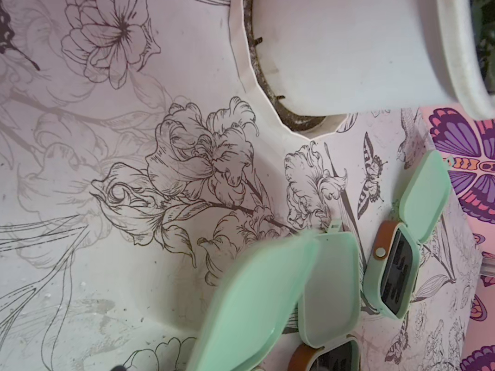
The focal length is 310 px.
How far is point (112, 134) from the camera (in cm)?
19.1
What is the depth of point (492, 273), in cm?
74.8
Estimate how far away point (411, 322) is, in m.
0.507
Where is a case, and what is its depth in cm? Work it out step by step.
Location: (387, 288)
Edges: (377, 310), (436, 150)
Apparent size = √((436 − 377)² + (310 − 150)²) = 171 px
True size ≈ 22.0 cm
Distance from the camera = focal length × true size / apparent size = 310 × 22.0 / 171 = 39.9 cm
